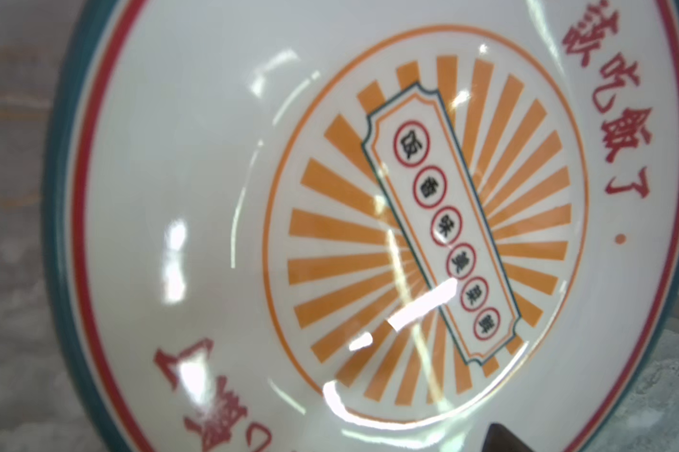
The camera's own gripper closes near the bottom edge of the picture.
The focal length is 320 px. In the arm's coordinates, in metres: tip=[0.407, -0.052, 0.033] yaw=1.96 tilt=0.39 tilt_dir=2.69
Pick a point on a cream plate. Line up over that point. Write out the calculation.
Cream plate: at (375, 182)
Going straight down, the gripper lands at: (313, 409)
Error right in the picture: about 0.019 m
Error up in the picture: about 0.070 m
Picture right, in the arm's axes = (cos(yaw), sin(yaw)) = (cos(1.96), sin(1.96)) = (-0.379, 0.925)
Picture up, in the arm's axes = (-sin(yaw), cos(yaw)) = (-0.925, -0.379)
Move = error right * picture right + error up * picture up = 0.019 * (-0.379, 0.925) + 0.070 * (-0.925, -0.379) = (-0.072, -0.009) m
Goal = tip + move = (0.407, -0.052) + (-0.072, -0.009) = (0.335, -0.061) m
Distance to move = sqrt((-0.072)^2 + (-0.009)^2) = 0.073 m
Lined up to begin with (within 0.02 m)? 0.073 >= 0.02, so no
